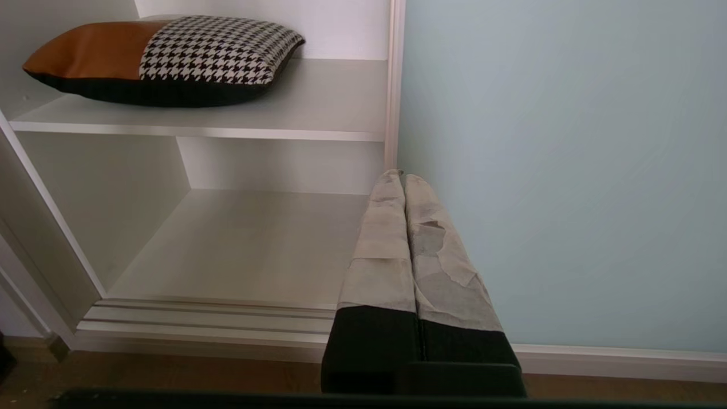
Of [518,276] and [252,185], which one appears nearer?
[518,276]

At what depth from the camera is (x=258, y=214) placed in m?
1.10

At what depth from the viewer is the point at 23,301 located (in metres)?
0.72

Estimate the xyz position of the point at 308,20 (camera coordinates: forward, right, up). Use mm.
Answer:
(902, -136, 450)

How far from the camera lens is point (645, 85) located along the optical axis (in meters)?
0.47

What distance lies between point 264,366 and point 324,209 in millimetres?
476

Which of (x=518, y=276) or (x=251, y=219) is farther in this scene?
(x=251, y=219)

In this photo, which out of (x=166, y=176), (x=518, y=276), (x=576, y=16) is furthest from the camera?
(x=166, y=176)

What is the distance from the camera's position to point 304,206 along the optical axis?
1142mm

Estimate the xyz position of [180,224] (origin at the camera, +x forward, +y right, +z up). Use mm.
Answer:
(1052, -524, -59)

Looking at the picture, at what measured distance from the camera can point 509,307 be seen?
0.71m

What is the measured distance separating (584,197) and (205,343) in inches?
31.93

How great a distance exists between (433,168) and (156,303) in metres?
0.71

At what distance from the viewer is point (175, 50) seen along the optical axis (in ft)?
2.08

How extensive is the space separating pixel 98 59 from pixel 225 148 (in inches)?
19.44

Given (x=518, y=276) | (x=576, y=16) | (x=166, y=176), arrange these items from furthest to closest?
(x=166, y=176) → (x=518, y=276) → (x=576, y=16)

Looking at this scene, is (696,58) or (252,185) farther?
(252,185)

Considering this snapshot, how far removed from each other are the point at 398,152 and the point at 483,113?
0.426 feet

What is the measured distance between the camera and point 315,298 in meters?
0.87

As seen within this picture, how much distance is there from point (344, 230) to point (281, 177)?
295 mm

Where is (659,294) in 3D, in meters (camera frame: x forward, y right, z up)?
(0.674, 0.551, -0.168)

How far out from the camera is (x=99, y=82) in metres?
0.63

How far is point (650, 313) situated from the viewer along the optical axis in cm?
70.6
